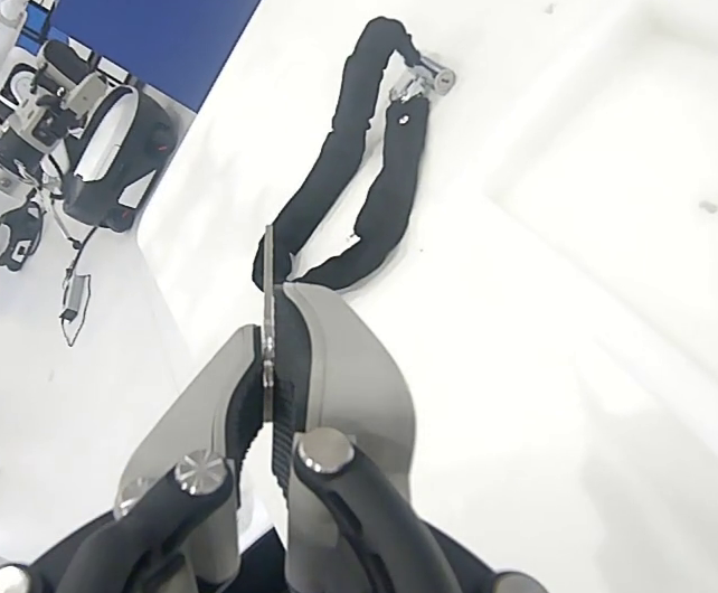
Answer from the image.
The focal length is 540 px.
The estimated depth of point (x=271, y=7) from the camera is 74.9 cm.
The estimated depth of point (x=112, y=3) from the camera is 113.0 cm.
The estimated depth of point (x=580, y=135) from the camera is 35.5 cm.
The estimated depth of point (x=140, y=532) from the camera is 6.9 cm.
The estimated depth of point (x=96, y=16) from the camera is 112.4 cm.
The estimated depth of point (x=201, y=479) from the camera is 7.8 cm.
